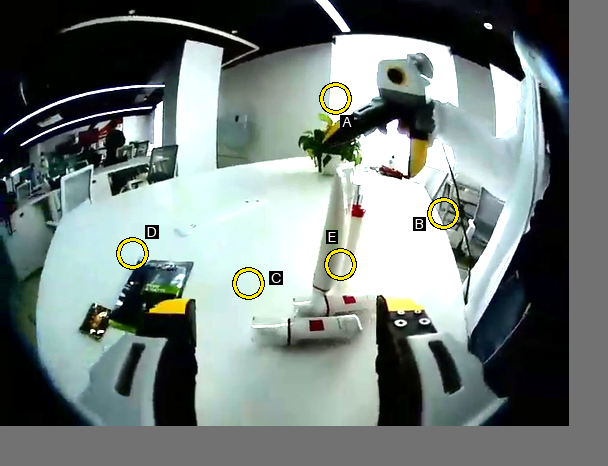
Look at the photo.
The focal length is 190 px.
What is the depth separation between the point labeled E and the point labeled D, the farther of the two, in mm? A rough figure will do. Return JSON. {"answer_mm": 70}
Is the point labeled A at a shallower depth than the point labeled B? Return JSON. {"answer": false}
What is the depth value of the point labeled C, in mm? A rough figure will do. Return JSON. {"answer_mm": 263}
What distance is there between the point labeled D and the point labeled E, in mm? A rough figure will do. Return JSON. {"answer_mm": 391}
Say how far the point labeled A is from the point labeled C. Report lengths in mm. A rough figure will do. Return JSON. {"answer_mm": 2719}
